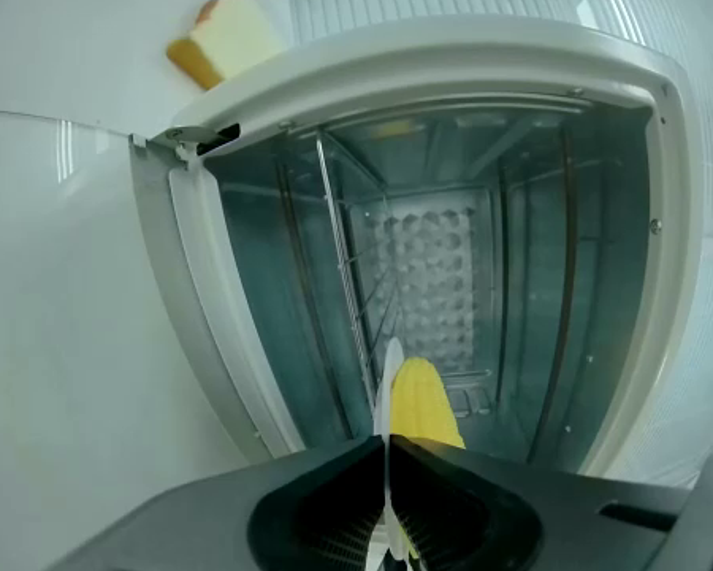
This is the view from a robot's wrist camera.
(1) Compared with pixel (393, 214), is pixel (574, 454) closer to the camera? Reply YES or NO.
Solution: YES
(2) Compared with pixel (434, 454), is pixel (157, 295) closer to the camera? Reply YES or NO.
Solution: NO
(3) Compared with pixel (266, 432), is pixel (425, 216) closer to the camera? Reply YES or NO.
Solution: NO
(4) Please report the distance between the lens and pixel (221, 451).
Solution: 4.8 in
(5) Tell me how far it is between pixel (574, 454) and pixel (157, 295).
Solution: 12.8 in
